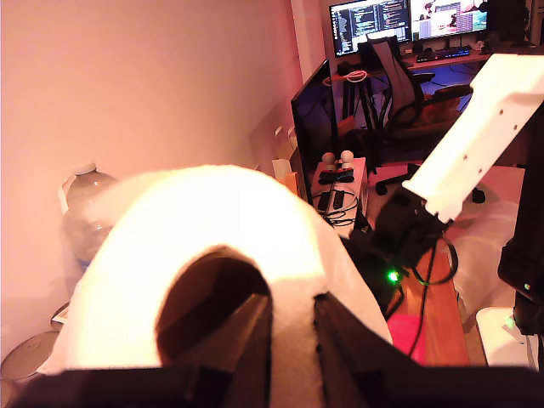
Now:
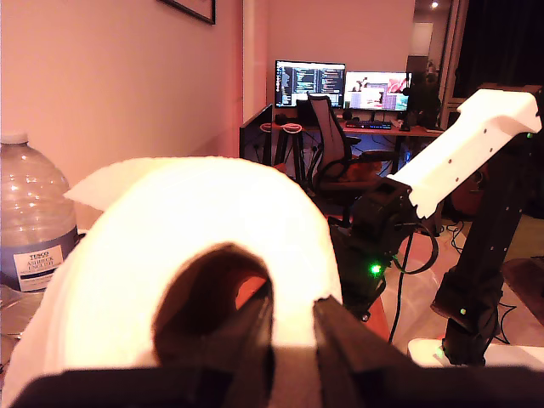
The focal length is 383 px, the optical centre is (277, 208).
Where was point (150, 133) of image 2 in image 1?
[208, 123]
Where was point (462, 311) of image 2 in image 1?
[526, 286]
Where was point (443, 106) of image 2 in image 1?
[532, 14]
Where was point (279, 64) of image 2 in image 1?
[333, 9]
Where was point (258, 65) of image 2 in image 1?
[310, 16]
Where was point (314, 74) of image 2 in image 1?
[374, 11]
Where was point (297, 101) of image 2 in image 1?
[359, 45]
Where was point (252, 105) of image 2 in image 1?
[309, 63]
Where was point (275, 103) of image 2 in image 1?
[335, 52]
